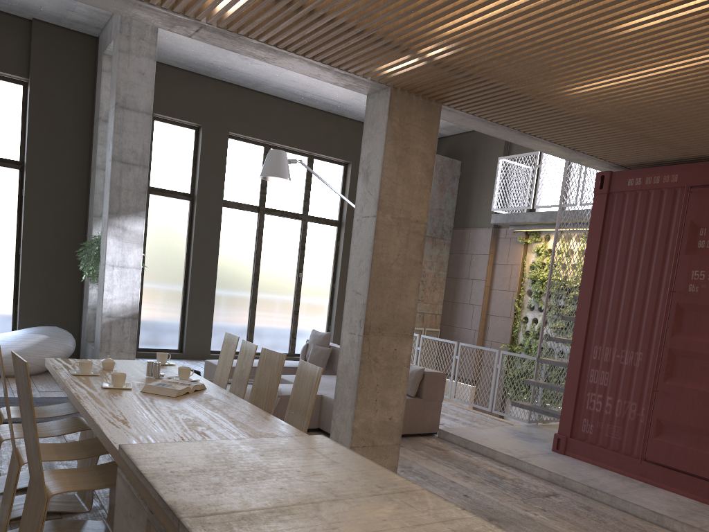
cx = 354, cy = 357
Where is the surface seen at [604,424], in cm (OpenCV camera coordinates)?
(263, 70, 641)

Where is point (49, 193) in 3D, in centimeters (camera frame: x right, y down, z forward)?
(-478, -257, 951)

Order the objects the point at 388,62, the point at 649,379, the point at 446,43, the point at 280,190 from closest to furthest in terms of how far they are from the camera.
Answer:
1. the point at 446,43
2. the point at 388,62
3. the point at 649,379
4. the point at 280,190

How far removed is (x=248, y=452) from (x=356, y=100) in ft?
33.0

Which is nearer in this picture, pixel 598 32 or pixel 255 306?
pixel 598 32

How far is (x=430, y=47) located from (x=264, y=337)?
29.6ft

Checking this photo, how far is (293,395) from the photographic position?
3922 mm

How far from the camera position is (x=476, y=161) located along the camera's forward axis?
12284mm

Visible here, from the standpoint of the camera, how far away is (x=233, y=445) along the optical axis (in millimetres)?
2769

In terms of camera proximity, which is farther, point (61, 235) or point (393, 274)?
point (61, 235)

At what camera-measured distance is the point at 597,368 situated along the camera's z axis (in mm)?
6495

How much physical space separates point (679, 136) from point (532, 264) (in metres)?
6.09

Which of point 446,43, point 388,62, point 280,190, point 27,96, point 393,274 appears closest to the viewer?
point 446,43

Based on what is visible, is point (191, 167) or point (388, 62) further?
point (191, 167)

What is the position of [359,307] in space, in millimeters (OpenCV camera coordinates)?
(43, -407, 4979)

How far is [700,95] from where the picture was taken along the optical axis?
13.7 feet

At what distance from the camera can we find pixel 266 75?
10.5 metres

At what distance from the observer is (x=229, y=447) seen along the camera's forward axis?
107 inches

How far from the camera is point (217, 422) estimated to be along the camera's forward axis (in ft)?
10.9

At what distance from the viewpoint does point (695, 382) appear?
5.62 metres

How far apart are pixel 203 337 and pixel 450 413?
513 centimetres

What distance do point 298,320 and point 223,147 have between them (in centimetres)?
370

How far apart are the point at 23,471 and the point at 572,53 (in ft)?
15.8
